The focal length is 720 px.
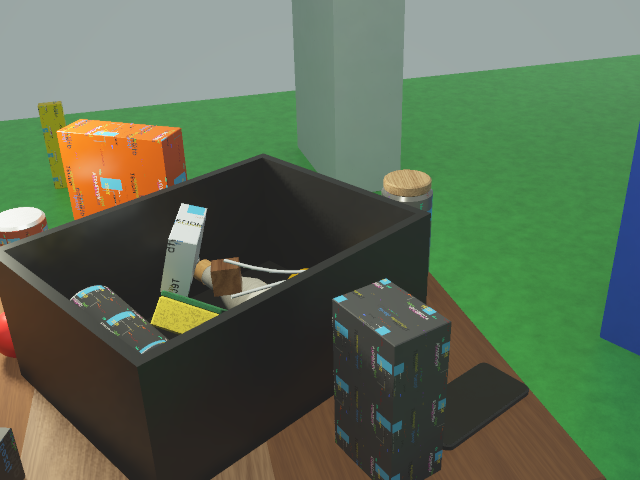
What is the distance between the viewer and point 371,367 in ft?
2.118

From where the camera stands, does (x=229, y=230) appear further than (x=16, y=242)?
Yes

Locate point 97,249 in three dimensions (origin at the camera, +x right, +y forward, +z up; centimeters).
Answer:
(-27.0, 87.4, -1.2)

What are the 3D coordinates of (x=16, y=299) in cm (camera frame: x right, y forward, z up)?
(-32.7, 77.5, -6.4)

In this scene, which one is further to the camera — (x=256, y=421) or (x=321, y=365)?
(x=321, y=365)

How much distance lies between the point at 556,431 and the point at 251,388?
32.6 centimetres

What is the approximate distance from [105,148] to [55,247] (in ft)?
0.781

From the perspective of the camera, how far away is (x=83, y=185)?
107.0cm

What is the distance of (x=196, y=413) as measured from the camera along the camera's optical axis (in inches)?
26.29

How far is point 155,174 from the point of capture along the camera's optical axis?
101.9 cm

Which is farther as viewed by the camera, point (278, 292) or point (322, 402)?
point (322, 402)

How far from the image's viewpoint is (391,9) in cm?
325.2

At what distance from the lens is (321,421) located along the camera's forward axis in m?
0.784

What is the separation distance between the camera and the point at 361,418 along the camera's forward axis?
27.13 inches

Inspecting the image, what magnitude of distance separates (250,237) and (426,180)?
0.269m

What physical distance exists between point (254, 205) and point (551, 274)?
2115mm

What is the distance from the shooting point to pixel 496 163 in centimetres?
394.9
